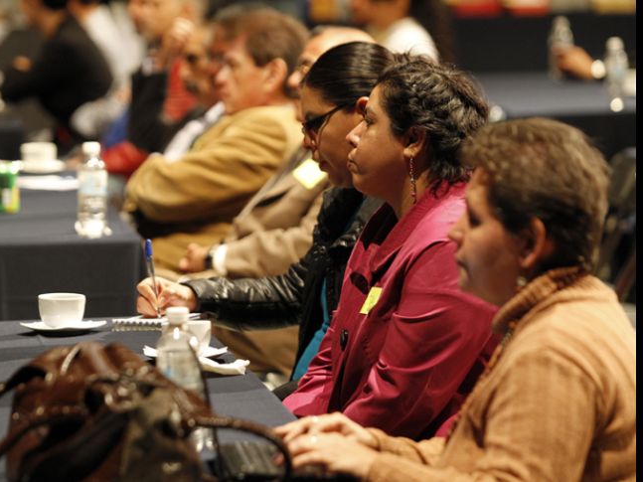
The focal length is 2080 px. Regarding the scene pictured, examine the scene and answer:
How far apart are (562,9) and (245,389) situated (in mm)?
15317

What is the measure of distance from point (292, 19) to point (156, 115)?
130 inches

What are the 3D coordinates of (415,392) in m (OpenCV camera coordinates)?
(0.16, 0.26, 3.52)

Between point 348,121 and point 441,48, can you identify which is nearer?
point 348,121

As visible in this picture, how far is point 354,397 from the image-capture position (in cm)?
385

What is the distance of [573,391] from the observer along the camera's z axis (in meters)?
2.57

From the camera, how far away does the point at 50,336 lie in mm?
4393

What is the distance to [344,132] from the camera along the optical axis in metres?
4.56

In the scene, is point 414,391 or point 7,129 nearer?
point 414,391

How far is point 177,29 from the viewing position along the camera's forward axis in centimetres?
1072

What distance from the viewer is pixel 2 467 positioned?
298 cm

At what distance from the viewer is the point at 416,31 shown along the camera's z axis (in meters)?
9.09

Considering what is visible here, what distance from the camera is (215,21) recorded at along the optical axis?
7.72 m

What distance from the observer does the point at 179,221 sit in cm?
721

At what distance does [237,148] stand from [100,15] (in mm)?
7788

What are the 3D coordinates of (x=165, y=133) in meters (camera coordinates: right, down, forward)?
(-0.77, -0.53, 10.28)

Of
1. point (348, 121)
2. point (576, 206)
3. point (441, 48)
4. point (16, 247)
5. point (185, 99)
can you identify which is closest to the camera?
point (576, 206)

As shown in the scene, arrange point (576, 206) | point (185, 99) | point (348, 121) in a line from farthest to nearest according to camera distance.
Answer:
point (185, 99)
point (348, 121)
point (576, 206)

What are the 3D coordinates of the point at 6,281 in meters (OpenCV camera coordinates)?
(-0.92, 0.12, 6.08)

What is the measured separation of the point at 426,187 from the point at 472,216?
1.06 metres

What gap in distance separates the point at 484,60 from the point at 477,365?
1481 centimetres

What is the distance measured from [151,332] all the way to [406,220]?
2.79 ft

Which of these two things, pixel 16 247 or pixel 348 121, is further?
pixel 16 247
